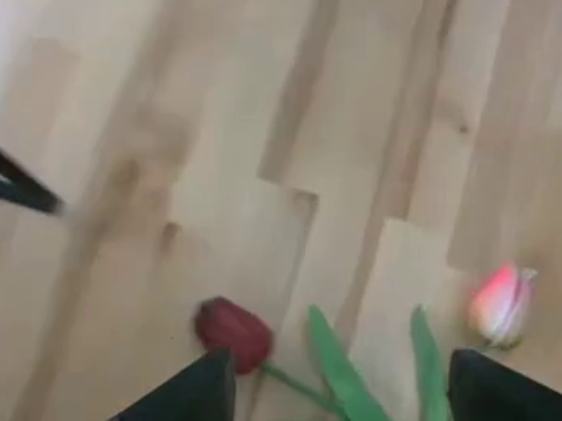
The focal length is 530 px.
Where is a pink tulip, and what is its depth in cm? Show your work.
Position in the image: (499, 301)
Endpoints: (489, 345), (509, 264)
Size in pixels = √((509 − 489)² + (345 − 264)²) = 83 px
Real size ≈ 4.9 cm
Distance = focal length × real size / size in pixels = 530 × 4.9 / 83 = 31.3 cm
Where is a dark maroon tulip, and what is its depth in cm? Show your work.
Position in the image: (233, 330)
Endpoints: (197, 307), (266, 359)
Size in pixels = √((266 − 197)² + (359 − 307)²) = 86 px
Real size ≈ 4.8 cm
Distance = focal length × real size / size in pixels = 530 × 4.8 / 86 = 29.6 cm
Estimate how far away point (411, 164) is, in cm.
34.3
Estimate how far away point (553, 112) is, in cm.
35.3
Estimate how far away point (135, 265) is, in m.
0.32
